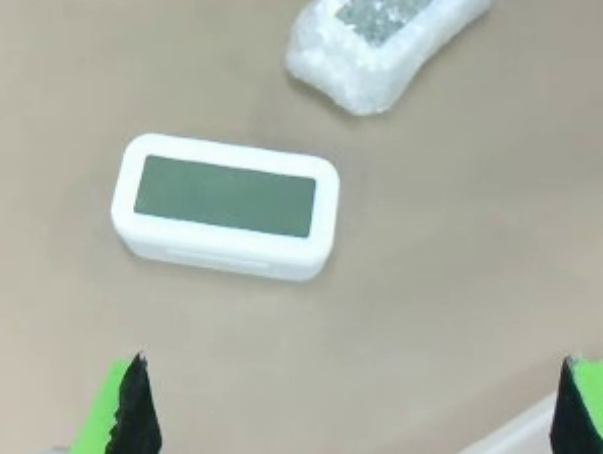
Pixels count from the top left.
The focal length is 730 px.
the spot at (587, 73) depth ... 54.6cm
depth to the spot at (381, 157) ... 51.1cm
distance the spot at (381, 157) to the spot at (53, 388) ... 27.0cm
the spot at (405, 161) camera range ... 51.1cm
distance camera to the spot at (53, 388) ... 44.5cm
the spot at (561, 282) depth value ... 48.7cm
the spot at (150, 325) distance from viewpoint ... 46.3cm
